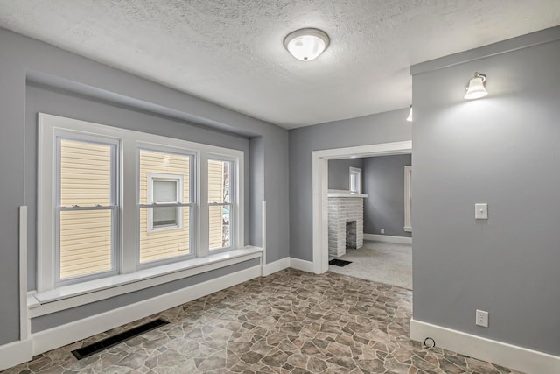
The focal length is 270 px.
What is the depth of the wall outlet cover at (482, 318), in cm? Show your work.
Opposite edges: (482, 310), (482, 326)
Actual size: about 13.7 cm
Apparent size = 326 - 310 = 16 px
Distance from the camera = focal length * actual size / apparent size = 270 * 13.7 / 16 = 231.2 cm
